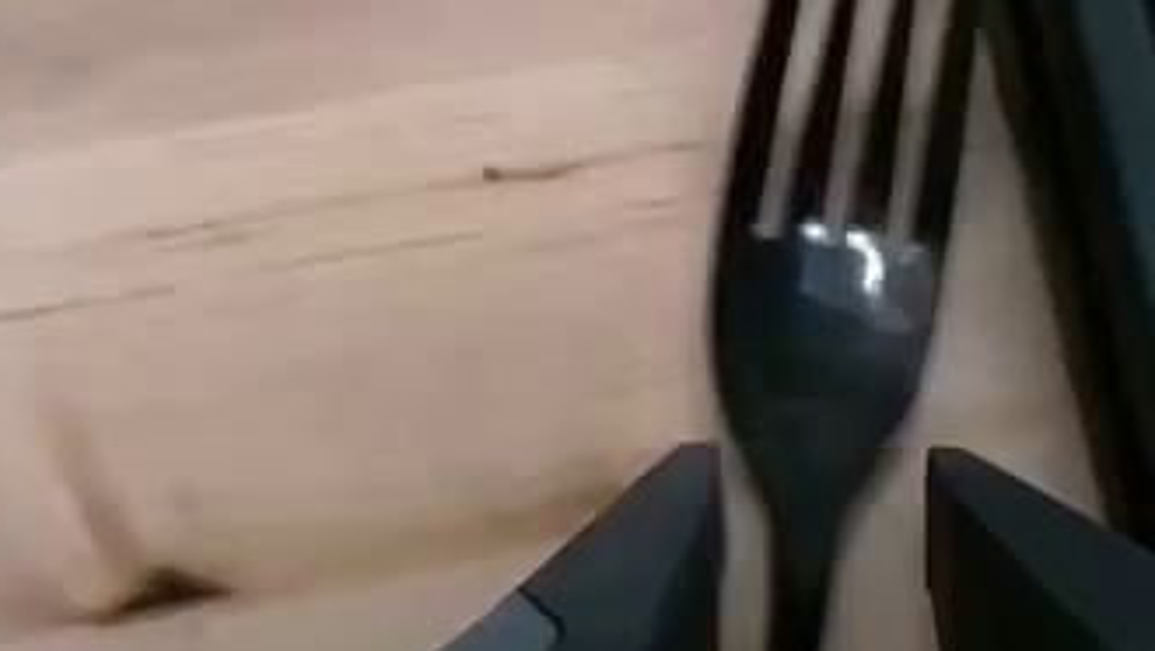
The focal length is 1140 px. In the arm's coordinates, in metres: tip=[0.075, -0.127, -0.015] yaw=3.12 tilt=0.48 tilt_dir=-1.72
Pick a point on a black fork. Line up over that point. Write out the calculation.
Black fork: at (834, 330)
Spot straight below the gripper: (835, 484)
Offset right in the image: about 0.001 m
Offset up in the image: about 0.015 m
Image right, in the arm's axes = (cos(yaw), sin(yaw)) = (cos(3.12), sin(3.12)) = (-1.000, 0.022)
Image up, in the arm's axes = (-sin(yaw), cos(yaw)) = (-0.022, -1.000)
Move = offset right * image right + offset up * image up = 0.001 * (-1.000, 0.022) + 0.015 * (-0.022, -1.000) = (-0.001, -0.015) m
New position = tip + move = (0.075, -0.127) + (-0.001, -0.015) = (0.074, -0.142) m
Distance to move = sqrt((-0.001)^2 + (-0.015)^2) = 0.015 m
Lined up to begin with (within 0.02 m)? 0.015 < 0.02, so yes
